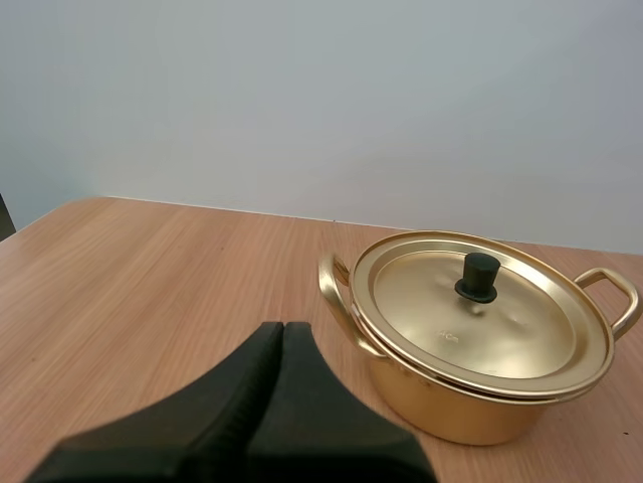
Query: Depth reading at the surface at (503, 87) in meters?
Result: 0.410 m
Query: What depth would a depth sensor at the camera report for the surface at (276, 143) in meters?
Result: 0.456 m
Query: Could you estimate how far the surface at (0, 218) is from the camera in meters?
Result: 0.584 m
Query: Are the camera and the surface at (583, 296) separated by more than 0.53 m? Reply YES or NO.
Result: NO
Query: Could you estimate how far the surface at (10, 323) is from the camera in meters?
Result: 0.306 m
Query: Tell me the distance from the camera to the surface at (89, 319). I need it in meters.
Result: 0.316 m
